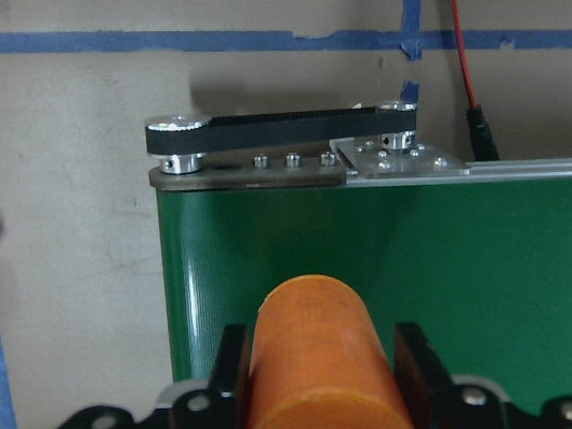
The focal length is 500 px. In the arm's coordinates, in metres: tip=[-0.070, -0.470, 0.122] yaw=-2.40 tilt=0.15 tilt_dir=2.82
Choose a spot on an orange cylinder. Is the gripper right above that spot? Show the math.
Orange cylinder: pixel (322, 374)
Going straight down, the gripper lands at: (300, 275)
Gap right in the picture ≈ -0.004 m
Gap up in the picture ≈ 0.015 m (measured in the arm's xy plane; from this camera angle, the point appears below the landing spot)
Picture right, in the arm's axes = (cos(yaw), sin(yaw)) = (cos(-2.40), sin(-2.40)) = (-0.737, -0.675)
Picture up, in the arm's axes = (-sin(yaw), cos(yaw)) = (0.675, -0.737)
Move = gap right * picture right + gap up * picture up = -0.004 * (-0.737, -0.675) + 0.015 * (0.675, -0.737) = (0.013, -0.008) m
Goal = tip + move = (-0.070, -0.470) + (0.013, -0.008) = (-0.057, -0.478) m
Length of the move = sqrt(0.013^2 + (-0.008)^2) = 0.015 m
Lined up (within 0.02 m)? 0.015 < 0.02, so yes
